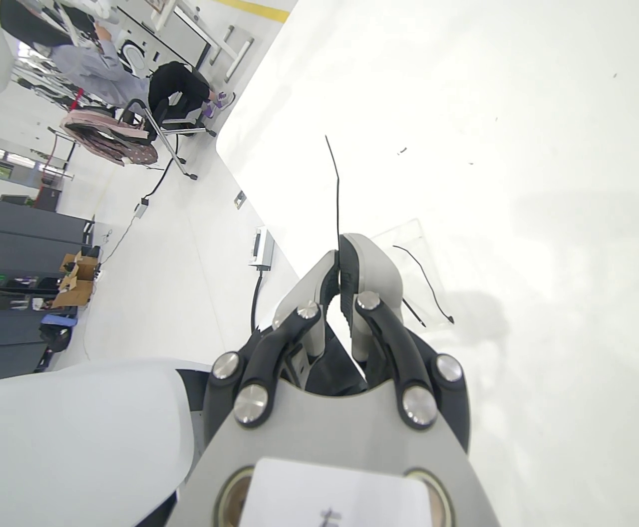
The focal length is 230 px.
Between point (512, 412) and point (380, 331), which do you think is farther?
point (512, 412)

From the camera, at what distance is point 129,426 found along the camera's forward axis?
236 millimetres

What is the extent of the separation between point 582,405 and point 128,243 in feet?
13.419

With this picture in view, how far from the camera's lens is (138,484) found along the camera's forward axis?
21.4cm

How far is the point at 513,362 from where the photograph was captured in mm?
170

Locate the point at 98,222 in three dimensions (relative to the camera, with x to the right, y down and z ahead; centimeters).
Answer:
(-426.9, -42.7, 395.3)

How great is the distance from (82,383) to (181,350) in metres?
1.822

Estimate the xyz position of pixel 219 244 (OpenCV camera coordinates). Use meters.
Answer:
(-0.931, -0.012, 1.726)

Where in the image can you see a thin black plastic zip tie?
(338,190)

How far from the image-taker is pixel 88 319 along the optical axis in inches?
126.33

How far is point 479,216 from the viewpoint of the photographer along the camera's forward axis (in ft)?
0.673

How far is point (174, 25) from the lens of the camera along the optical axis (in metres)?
2.317

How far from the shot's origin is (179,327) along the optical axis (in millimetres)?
1778

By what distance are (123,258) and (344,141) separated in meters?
3.878

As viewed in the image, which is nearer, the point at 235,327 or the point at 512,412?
the point at 512,412

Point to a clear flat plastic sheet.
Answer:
[407, 231]

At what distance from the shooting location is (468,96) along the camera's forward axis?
235 mm

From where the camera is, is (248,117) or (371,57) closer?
(371,57)

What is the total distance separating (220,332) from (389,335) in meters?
1.703
